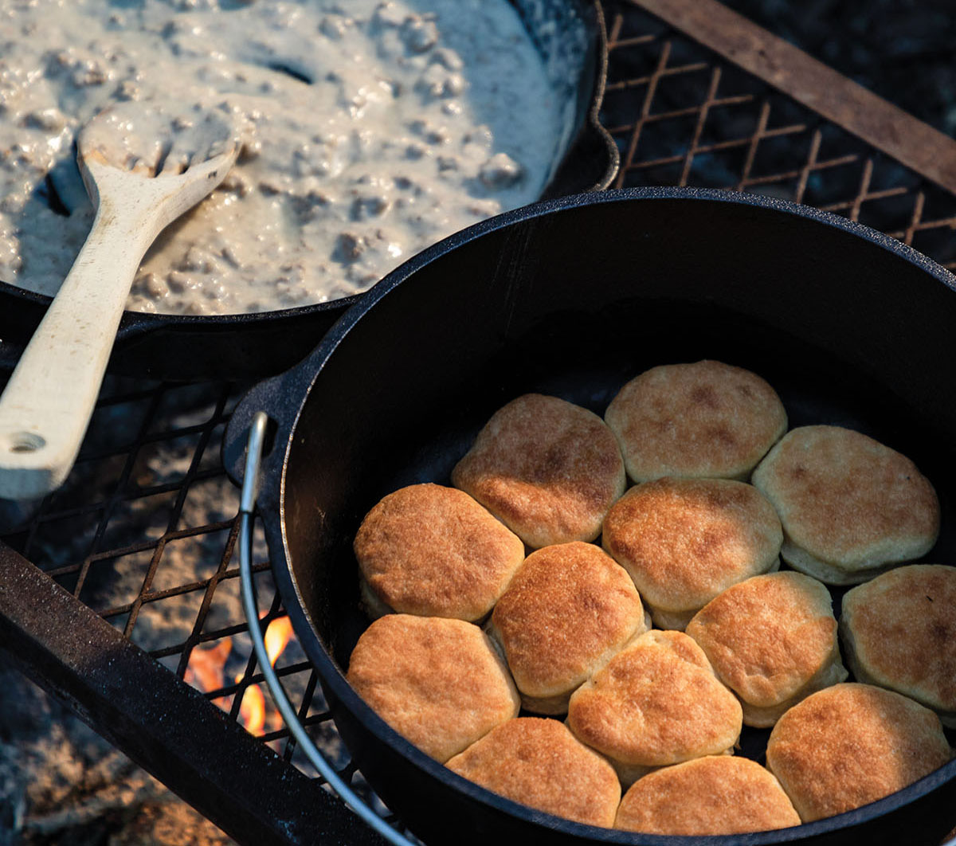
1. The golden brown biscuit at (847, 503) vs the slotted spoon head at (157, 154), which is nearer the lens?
The golden brown biscuit
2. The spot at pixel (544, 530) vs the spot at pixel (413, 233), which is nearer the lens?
The spot at pixel (544, 530)
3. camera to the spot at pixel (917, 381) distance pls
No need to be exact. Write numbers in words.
Twenty-one inches
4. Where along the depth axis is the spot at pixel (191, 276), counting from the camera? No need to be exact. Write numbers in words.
Twenty-four inches
